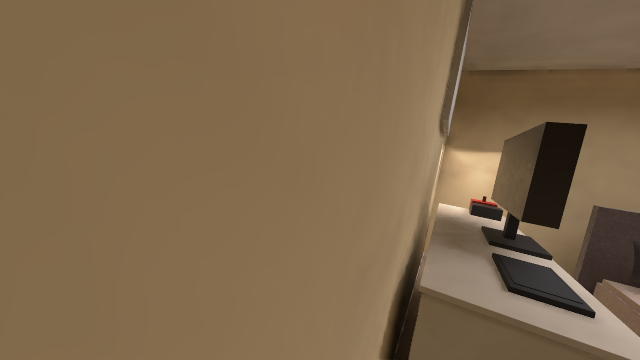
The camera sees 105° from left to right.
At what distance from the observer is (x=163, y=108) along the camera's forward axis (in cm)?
9.2

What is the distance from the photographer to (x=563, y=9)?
7.007ft

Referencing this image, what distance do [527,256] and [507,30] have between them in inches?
94.63

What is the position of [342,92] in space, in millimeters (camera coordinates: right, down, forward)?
(21, -80, 225)

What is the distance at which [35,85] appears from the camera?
63 millimetres

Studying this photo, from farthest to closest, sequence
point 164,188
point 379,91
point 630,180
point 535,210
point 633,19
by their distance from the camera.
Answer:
point 630,180
point 633,19
point 535,210
point 379,91
point 164,188

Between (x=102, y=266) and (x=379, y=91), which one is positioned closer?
(x=102, y=266)

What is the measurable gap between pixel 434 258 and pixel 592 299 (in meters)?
0.605

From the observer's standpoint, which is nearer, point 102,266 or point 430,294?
point 102,266

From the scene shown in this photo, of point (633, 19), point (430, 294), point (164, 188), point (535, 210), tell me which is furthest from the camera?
point (633, 19)

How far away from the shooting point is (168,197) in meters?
0.100

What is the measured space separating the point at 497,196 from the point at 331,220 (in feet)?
7.087

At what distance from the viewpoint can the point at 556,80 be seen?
3.298 m

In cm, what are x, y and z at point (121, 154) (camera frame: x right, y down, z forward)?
(-6.7, -0.9, 8.3)

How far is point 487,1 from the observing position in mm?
2171

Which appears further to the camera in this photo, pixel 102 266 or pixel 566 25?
pixel 566 25

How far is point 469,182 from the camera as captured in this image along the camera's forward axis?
3.816 m

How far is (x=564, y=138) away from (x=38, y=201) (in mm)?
1684

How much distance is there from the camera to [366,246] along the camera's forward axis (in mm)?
421

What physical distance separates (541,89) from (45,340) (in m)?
4.713

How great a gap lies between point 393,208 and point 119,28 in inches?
23.05

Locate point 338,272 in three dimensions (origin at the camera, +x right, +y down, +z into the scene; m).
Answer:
(0.023, 0.117, 0.312)

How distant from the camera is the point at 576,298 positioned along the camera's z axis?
0.944 m
